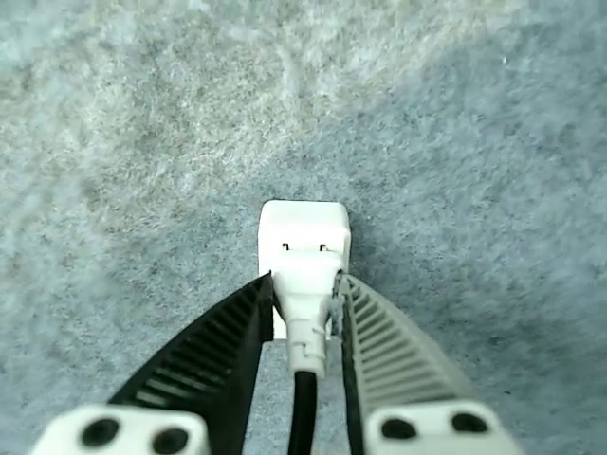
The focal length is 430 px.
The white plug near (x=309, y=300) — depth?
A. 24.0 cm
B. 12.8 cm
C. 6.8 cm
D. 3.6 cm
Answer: B. 12.8 cm
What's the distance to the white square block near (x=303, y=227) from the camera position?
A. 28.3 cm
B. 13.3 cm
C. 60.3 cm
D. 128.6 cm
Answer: B. 13.3 cm
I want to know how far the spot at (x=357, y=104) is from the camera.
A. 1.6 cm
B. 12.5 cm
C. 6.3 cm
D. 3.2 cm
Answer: B. 12.5 cm
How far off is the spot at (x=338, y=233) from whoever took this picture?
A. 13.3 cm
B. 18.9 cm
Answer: A. 13.3 cm
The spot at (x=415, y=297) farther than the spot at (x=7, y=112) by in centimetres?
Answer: 2.9 cm
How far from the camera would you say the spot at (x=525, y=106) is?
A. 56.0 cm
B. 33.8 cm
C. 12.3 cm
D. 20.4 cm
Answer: C. 12.3 cm
